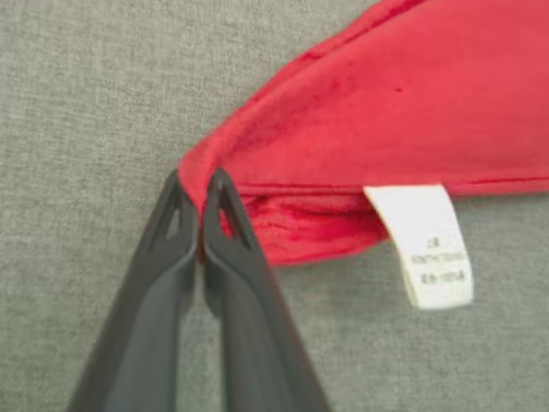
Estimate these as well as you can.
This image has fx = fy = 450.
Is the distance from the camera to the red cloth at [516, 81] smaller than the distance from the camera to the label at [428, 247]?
no
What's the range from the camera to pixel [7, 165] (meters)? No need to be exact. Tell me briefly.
The depth of pixel [7, 165] is 0.11 meters.
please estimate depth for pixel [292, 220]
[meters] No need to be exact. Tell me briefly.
Pixel [292, 220] appears at a camera distance of 0.13 meters.
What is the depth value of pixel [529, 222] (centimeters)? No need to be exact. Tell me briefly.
Along the camera's viewing axis, pixel [529, 222] is 19 centimeters out.
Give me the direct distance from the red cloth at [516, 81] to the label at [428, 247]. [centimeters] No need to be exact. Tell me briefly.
The red cloth at [516, 81] and the label at [428, 247] sit about 8 centimeters from each other.
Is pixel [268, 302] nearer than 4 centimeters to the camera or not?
no
